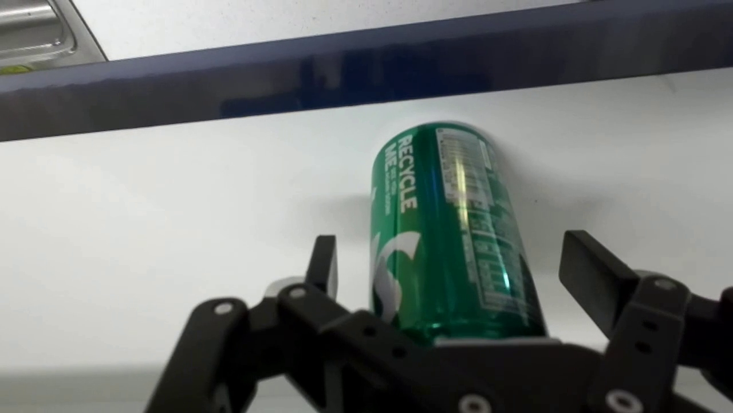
Which of these is closer to the viewer: the spot at (87, 363) or the spot at (626, 63)?
In the comparison between the spot at (87, 363) and the spot at (626, 63), the closer to the camera is the spot at (626, 63).

Which of these is closer to the viewer: the spot at (387, 101) or the spot at (556, 20)?
In the comparison between the spot at (387, 101) and the spot at (556, 20), the closer to the camera is the spot at (387, 101).

Which of these is closer to the viewer: the spot at (333, 133) or the spot at (46, 99)?
In the comparison between the spot at (333, 133) and the spot at (46, 99), the closer to the camera is the spot at (333, 133).

Say the depth of the spot at (307, 120).
In camera coordinates, the spot at (307, 120) has a depth of 179 mm.

Say how far the spot at (556, 20) is from the spot at (307, 120).
In the real scene, the spot at (556, 20) and the spot at (307, 120) are separated by 131 mm, point to point.

need distance the spot at (387, 101) to the spot at (87, 363)
The actual distance between the spot at (387, 101) and the spot at (87, 363) is close to 365 mm.

Estimate how far the spot at (626, 63) lies from the spot at (333, 133) in the physical scene.
The distance of the spot at (333, 133) from the spot at (626, 63) is about 125 mm.

